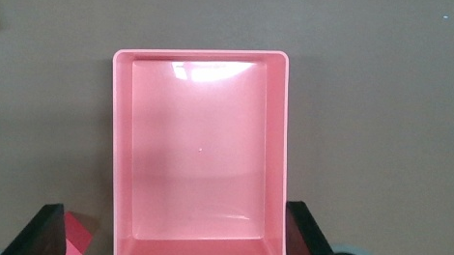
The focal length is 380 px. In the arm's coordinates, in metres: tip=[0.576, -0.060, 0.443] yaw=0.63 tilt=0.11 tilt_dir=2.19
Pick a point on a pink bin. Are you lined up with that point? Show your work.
Pink bin: pixel (201, 114)
Where the gripper would land: (191, 107)
Offset right in the image ≈ 0.016 m
Offset up in the image ≈ -0.012 m
Image right, in the arm's axes = (cos(yaw), sin(yaw)) = (cos(0.63), sin(0.63)) = (0.808, 0.589)
Image up, in the arm's axes = (-sin(yaw), cos(yaw)) = (-0.589, 0.808)
Move = offset right × image right + offset up × image up = 0.016 × (0.808, 0.589) + (-0.012) × (-0.589, 0.808) = (0.020, 0.000) m
New position = tip + move = (0.576, -0.060) + (0.020, 0.000) = (0.596, -0.060) m
Distance to move = √(0.020² + 0.000²) = 0.02000 m
Lined up (within 0.02 m)? 0.02000 ≥ 0.02, so no
